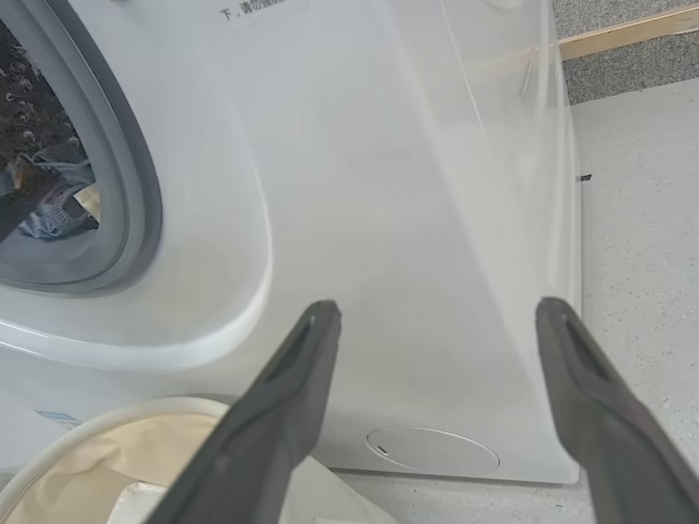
Say whether the surface at (406, 173) is located less than 7.5 centimetres from the camera that shot this. Answer: no
Tell me the distance from the camera to the washing machine seen at (361, 183). Use centimeters. No need to be exact. Answer: 19
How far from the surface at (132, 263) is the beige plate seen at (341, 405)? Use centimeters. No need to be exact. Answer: beige plate not found
Which one is less deep in the scene, the surface at (667, 102) or the surface at (308, 202)? Answer: surface at (308, 202)
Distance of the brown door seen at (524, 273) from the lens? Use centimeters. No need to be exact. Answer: not in this picture
